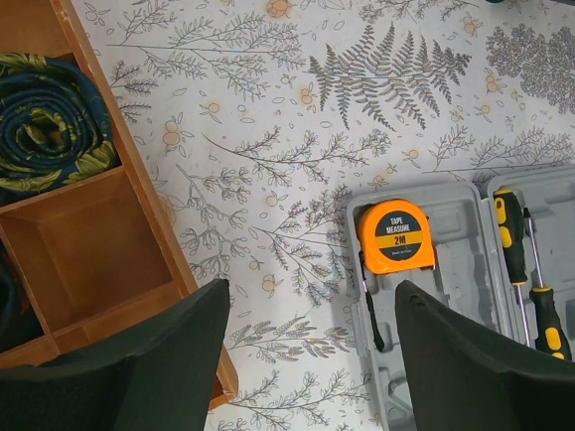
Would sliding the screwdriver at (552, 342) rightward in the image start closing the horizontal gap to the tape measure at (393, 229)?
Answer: no
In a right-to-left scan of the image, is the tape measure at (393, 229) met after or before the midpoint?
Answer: before
